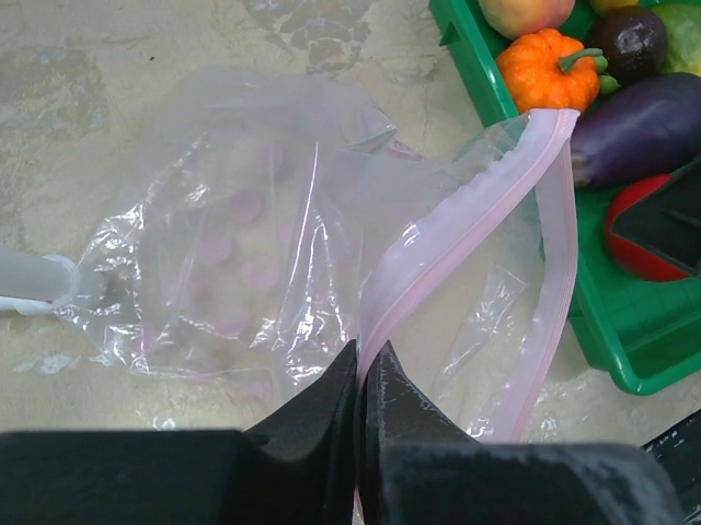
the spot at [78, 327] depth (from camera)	0.35m.
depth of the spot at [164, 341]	0.35m.
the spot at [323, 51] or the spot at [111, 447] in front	The spot at [111, 447].
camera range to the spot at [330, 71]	0.39m.
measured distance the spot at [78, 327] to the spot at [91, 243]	0.06m.
